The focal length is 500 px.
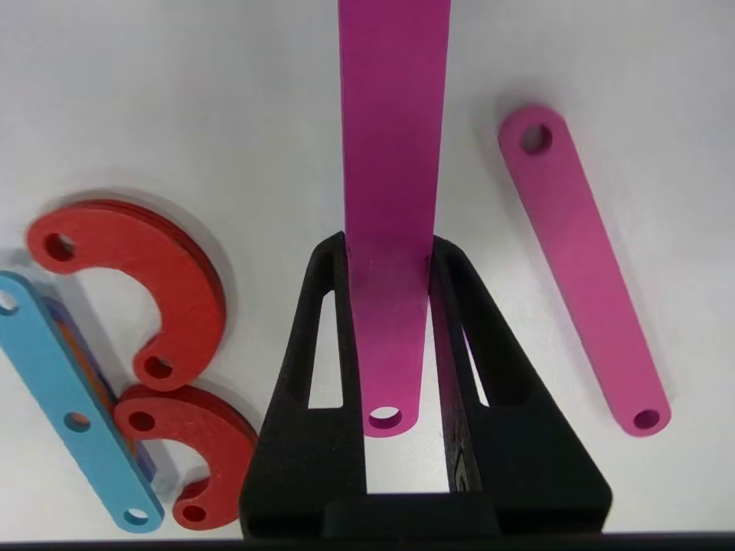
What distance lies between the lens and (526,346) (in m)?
0.173

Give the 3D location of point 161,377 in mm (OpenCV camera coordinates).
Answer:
(-72, 36, 169)

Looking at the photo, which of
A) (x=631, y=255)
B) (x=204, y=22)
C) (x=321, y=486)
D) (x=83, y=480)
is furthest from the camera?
(x=83, y=480)

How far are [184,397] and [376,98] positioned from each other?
0.128m

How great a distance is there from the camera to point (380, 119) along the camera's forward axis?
0.103 meters

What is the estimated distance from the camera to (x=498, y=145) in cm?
14.4

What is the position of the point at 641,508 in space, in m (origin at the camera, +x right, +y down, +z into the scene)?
(0.113, 0.096, 0.206)

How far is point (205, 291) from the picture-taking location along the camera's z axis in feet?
0.509

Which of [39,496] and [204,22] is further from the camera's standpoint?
[39,496]

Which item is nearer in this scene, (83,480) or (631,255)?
(631,255)

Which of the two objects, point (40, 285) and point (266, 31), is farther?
point (40, 285)

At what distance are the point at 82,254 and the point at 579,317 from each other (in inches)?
6.24

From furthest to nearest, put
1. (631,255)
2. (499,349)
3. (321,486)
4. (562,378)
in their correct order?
(562,378) → (631,255) → (499,349) → (321,486)

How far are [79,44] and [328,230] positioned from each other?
86mm

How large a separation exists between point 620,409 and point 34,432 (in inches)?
8.75

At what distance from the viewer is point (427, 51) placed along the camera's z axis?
0.096 metres

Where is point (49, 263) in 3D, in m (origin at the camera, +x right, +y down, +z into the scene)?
(-0.099, -0.004, 0.149)

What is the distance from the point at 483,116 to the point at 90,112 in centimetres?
11.3

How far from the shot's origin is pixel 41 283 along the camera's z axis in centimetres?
16.1

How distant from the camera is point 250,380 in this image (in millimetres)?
179

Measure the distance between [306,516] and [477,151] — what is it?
11.2 cm

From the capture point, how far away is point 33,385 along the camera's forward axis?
165mm

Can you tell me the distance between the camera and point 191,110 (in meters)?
0.139
